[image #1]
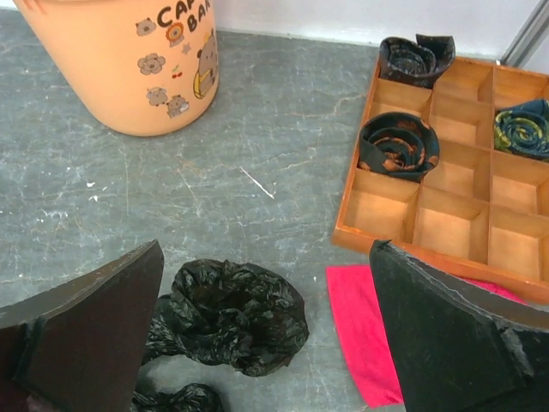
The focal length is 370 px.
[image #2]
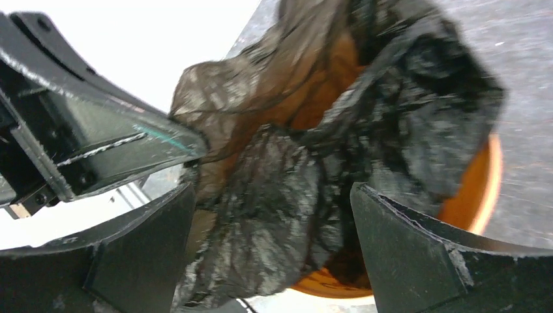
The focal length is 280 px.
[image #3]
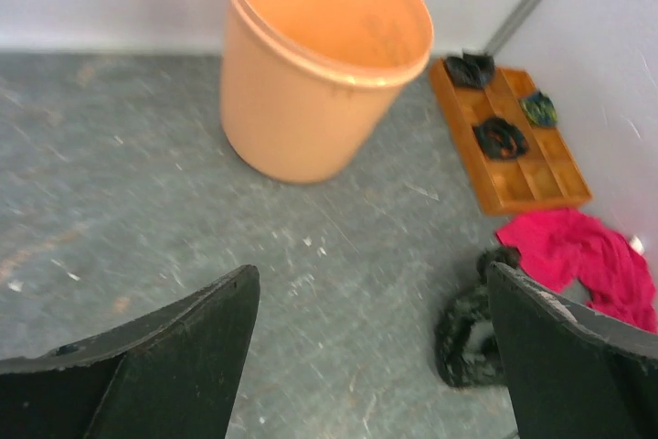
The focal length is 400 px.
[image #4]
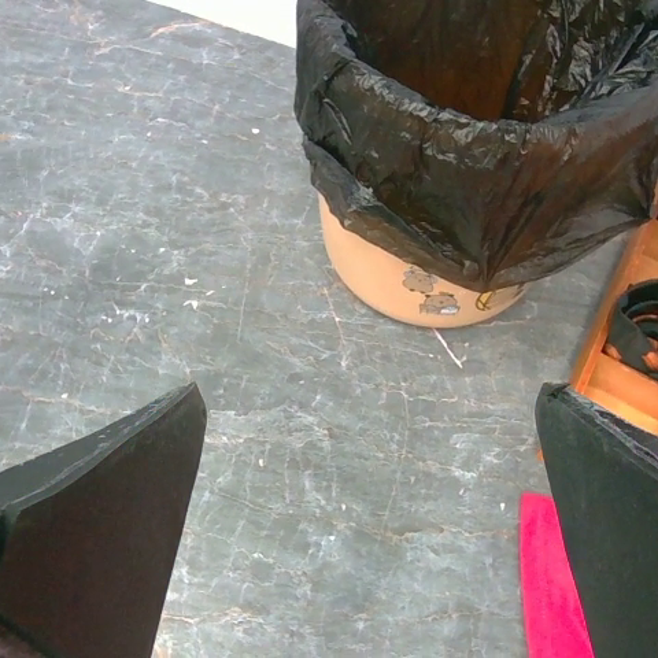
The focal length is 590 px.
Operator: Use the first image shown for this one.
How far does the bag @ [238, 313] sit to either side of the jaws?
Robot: 0.029 m left
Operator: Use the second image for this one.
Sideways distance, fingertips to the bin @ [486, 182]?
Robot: 0.147 m right
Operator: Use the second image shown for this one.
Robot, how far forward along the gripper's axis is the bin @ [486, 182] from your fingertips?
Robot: 0.027 m
